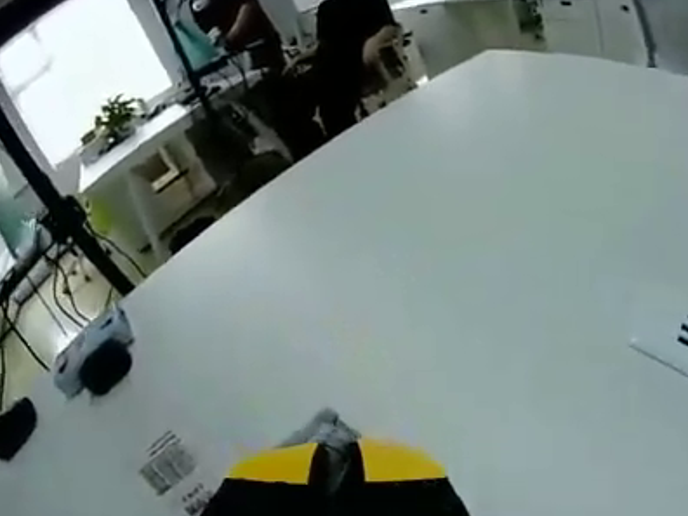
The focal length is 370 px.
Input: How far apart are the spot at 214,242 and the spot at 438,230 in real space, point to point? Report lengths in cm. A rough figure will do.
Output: 26
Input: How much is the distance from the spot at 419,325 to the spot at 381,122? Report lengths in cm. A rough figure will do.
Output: 38
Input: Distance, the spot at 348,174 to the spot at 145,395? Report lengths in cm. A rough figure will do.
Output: 32
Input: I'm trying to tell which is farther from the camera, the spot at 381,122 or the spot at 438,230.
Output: spot at 381,122
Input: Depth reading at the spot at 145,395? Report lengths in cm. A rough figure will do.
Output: 27
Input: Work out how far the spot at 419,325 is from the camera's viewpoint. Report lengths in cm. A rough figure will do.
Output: 23
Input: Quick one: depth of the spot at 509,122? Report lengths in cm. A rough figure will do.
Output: 40
